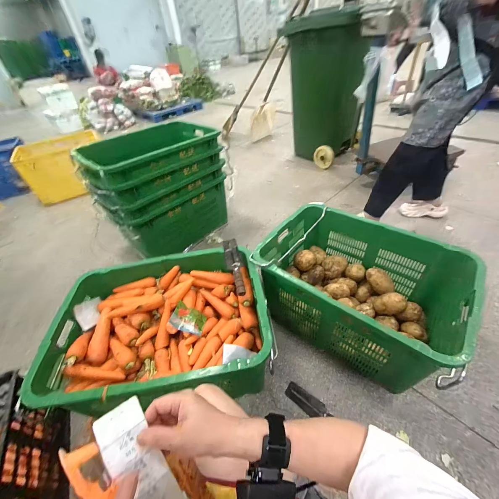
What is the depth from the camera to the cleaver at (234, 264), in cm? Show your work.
Edges: (228, 240), (242, 296)
True size parallel to the image plane ≈ 21.8 cm
Size in the image = √((242 - 228)² + (296 - 240)²) = 58 px
Focal length ≈ 240 px
Depth = focal length · true size / size in the image = 240 · 21.8 / 58 = 90.2 cm
